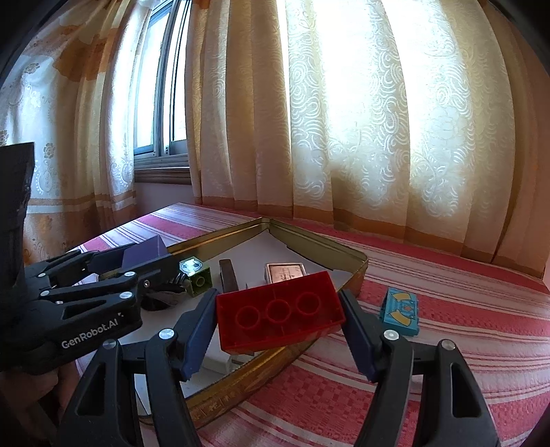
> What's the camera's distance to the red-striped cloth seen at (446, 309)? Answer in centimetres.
~21.1 centimetres
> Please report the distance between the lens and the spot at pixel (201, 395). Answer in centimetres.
~9.3 centimetres
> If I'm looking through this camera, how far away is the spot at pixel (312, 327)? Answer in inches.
~3.8 inches
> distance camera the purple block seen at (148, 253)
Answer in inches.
~5.8 inches
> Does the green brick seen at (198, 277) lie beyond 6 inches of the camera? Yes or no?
yes
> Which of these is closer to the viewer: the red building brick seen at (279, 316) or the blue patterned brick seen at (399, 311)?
the red building brick
